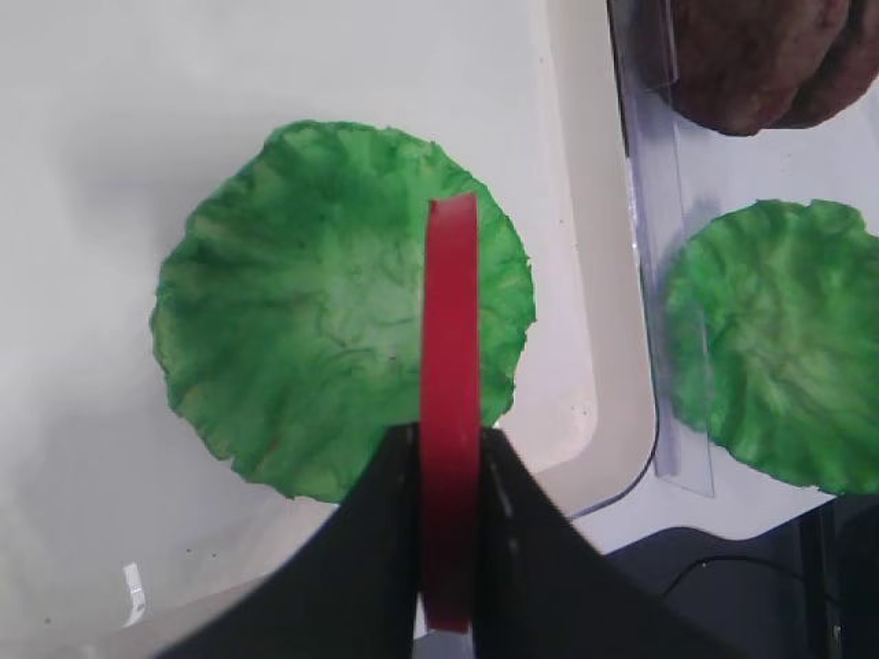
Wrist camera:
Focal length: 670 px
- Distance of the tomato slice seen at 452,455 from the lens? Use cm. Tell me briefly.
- The distance between the lens and the tomato slice seen at 452,455 is 9.6 cm.
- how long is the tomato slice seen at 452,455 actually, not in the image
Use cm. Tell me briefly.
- The overall length of the tomato slice seen at 452,455 works out to 7.0 cm.
